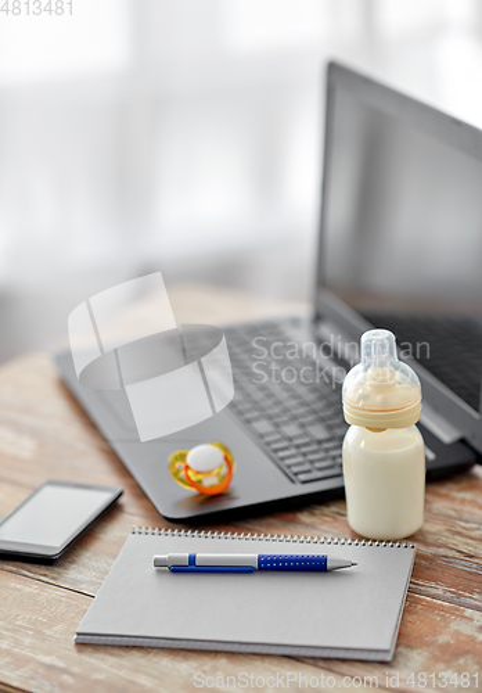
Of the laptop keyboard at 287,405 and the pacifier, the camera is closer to the pacifier.
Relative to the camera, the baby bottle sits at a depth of 84.1 centimetres.
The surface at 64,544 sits 86.7 centimetres from the camera.
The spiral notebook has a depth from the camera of 79.8 centimetres.
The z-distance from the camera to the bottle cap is 82.6 centimetres.
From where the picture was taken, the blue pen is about 82.5 centimetres away.
